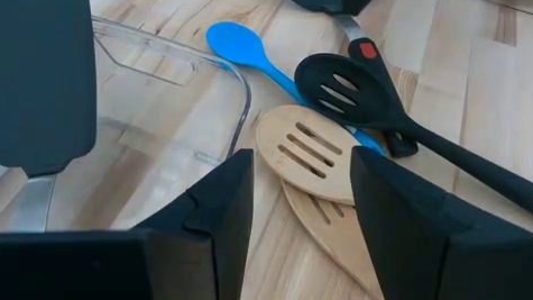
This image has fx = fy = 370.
Seen from the camera, is the motion right or left when the hand shifts sideways from where the wooden slotted turner at pixel 304,153 is to where the grey spatula at pixel 25,64 is?
=> left
With x increasing to the right across the image, is the x-coordinate of the grey spatula at pixel 25,64 greater than that of the blue silicone spoon at pixel 239,43?
=> no
Were the wrist camera rolled upside down about its lens axis, would the blue silicone spoon at pixel 239,43 show up to the right or left of the black slotted spoon at pixel 343,94?
=> right
To approach the black slotted spoon at pixel 343,94 from its side facing away from the gripper, should you come in from the right or left, in the camera's view?
=> right
